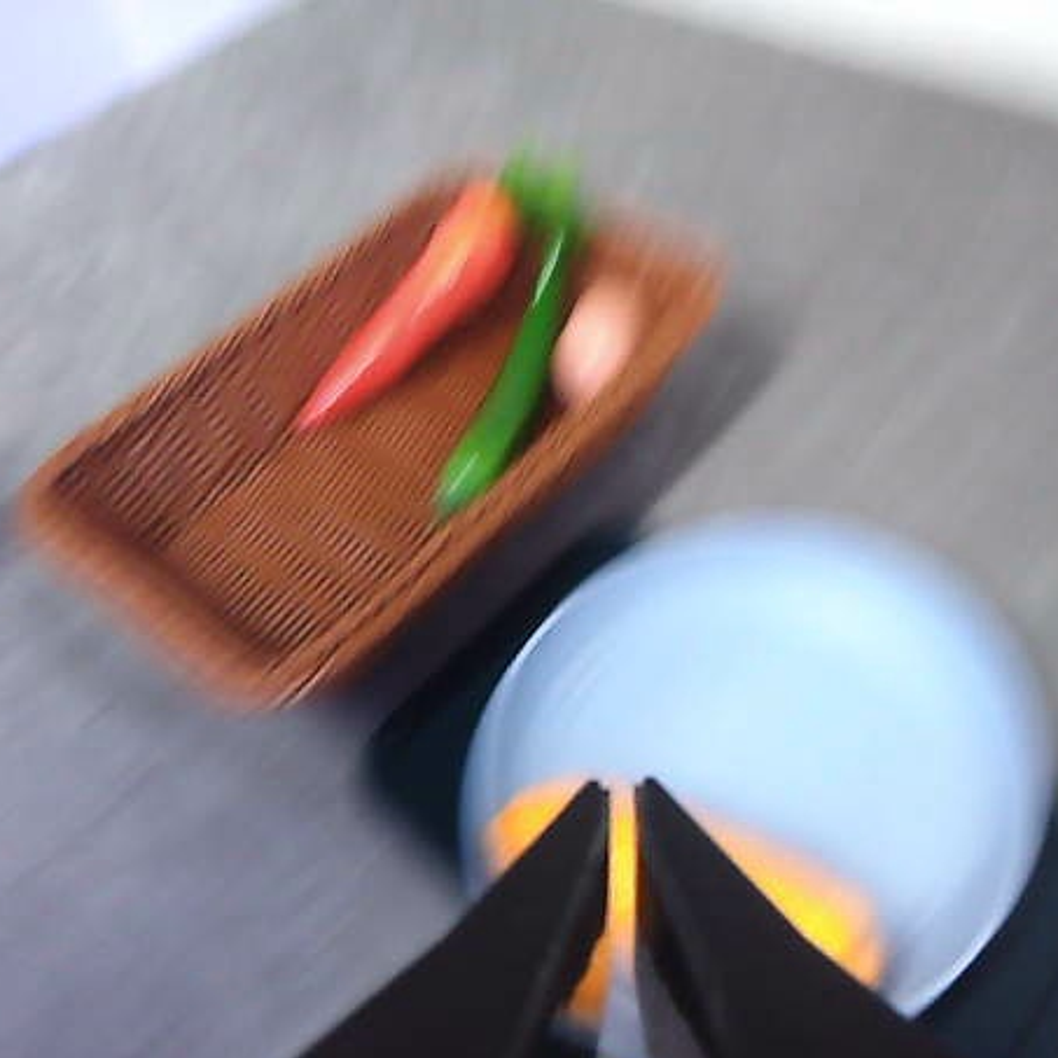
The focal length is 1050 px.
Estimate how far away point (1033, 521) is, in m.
0.463
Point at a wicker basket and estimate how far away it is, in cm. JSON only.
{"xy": [267, 550], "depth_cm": 48.7}
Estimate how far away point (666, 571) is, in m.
0.433
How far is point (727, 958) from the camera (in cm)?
8.0
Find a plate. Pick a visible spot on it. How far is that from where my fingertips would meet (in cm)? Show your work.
Where the fingertips would meet: pixel (624, 810), depth ≈ 12.3 cm
Plate: pixel (792, 666), depth ≈ 42.2 cm
Forward = object depth - fingertip depth = 42.2 - 12.3 = 29.9 cm
Right of the fingertips ≈ 7.0 cm
Down from the fingertips ≈ 1.4 cm
Total distance = √(forward² + right² + down²) = √(29.9² + 7.0² + 1.4²) = 30.7 cm
